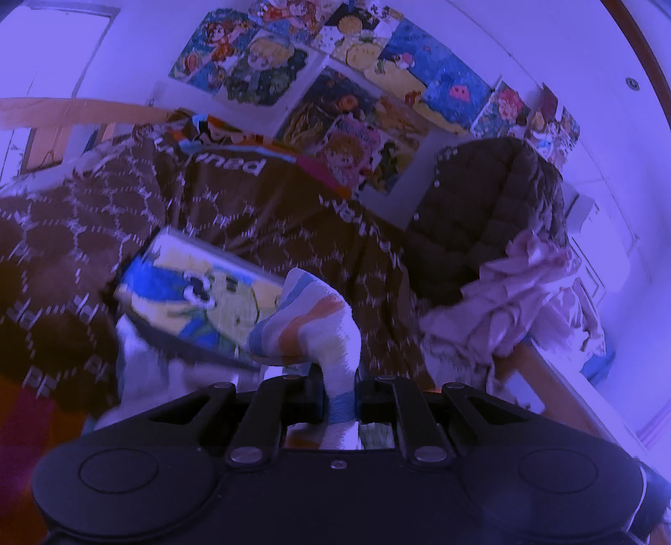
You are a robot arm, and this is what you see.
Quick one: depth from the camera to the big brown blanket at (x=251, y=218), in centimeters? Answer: 67.8
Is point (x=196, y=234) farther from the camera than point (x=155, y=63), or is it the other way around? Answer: point (x=155, y=63)
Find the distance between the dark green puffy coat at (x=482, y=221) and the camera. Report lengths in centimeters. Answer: 91.2
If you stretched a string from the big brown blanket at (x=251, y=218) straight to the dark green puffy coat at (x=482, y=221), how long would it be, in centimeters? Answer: 69.5
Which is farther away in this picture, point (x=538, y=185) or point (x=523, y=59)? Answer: point (x=523, y=59)
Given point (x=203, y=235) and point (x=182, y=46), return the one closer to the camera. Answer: point (x=203, y=235)
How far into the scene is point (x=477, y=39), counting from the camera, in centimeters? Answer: 100.7
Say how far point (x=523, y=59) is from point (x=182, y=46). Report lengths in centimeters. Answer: 159.2
